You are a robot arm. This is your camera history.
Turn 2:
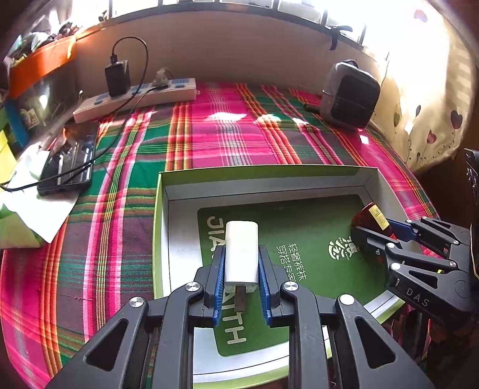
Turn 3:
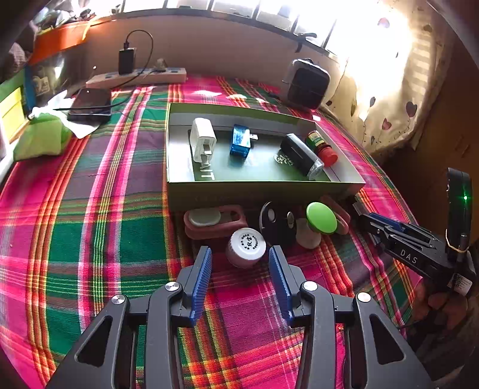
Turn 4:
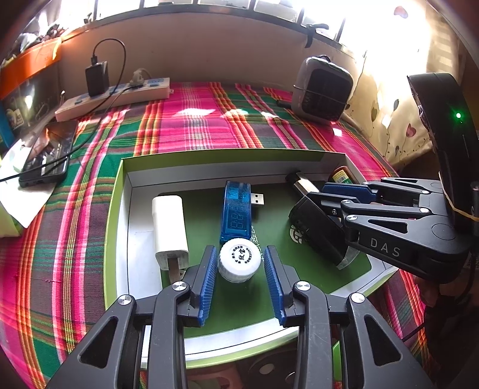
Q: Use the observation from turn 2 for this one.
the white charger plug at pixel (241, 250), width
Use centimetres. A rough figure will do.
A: approx. 2 cm
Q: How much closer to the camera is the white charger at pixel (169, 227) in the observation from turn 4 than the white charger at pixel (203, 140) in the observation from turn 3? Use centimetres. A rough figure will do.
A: 7 cm
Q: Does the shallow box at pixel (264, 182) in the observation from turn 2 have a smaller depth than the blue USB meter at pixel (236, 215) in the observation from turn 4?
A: no
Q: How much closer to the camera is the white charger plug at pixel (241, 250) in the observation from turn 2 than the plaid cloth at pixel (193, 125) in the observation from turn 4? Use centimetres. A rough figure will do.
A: 13 cm
